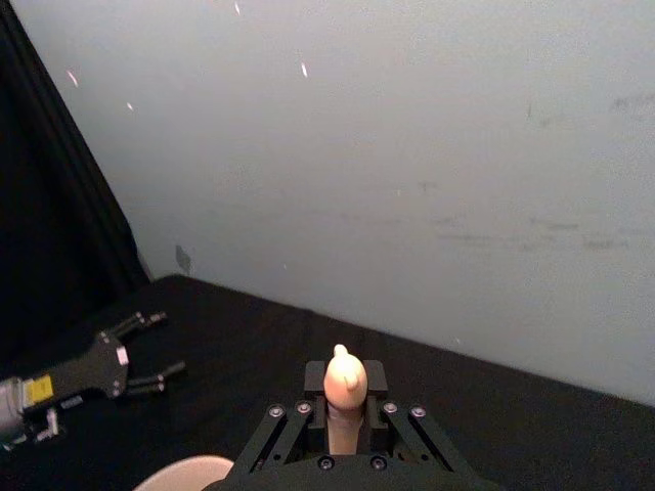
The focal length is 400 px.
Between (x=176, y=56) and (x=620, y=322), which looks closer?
(x=620, y=322)

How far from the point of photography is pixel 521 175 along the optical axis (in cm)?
36.1

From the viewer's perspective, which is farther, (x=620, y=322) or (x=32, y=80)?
(x=32, y=80)

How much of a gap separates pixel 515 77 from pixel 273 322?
483mm

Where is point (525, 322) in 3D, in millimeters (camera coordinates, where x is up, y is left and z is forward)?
(-82, -214, 429)

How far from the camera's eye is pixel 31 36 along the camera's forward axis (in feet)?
2.716

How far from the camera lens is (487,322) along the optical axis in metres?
0.460

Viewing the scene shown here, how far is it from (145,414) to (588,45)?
0.613 m

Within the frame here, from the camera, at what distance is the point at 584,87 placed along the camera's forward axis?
303mm

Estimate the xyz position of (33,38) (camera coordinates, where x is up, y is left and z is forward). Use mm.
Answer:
(431, 606, 830)

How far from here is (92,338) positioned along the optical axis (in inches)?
29.45

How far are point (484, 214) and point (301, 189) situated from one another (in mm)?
246

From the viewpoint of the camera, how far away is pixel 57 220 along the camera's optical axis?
3.000ft

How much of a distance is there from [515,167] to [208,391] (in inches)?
18.15

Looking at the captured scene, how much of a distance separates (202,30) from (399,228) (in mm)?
364

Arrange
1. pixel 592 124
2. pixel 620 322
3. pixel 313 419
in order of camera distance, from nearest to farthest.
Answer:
pixel 313 419
pixel 592 124
pixel 620 322

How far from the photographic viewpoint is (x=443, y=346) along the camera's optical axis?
0.520 meters

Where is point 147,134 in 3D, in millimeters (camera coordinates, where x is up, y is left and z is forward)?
(203, 323, 729)

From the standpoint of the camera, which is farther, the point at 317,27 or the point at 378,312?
the point at 378,312

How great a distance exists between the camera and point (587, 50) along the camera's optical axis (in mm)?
291

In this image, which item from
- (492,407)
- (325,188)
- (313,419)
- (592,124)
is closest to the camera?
(313,419)

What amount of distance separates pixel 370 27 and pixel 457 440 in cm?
41.0

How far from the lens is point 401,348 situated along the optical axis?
1.728 feet
